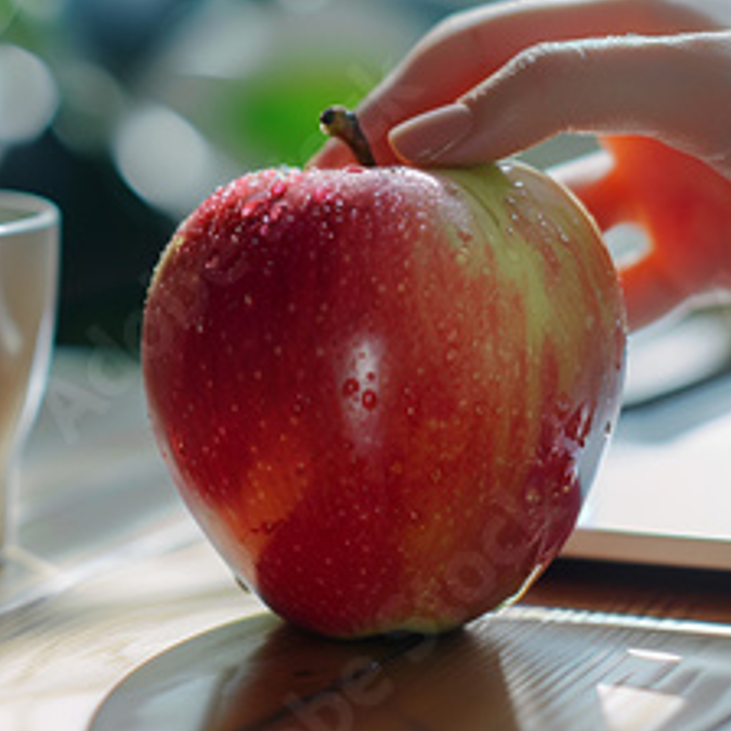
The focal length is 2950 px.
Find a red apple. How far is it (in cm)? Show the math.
Pixel: (386, 386)
Edges: (230, 566), (559, 187)
Apparent size = √((559 - 230)² + (566 - 187)²) = 502 px
Actual size ≈ 8.5 cm
Distance = focal length · actual size / apparent size = 2950 · 8.5 / 502 = 50.0 cm
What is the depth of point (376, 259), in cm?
49.0
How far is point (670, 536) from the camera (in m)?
0.54
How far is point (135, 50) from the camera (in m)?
0.88
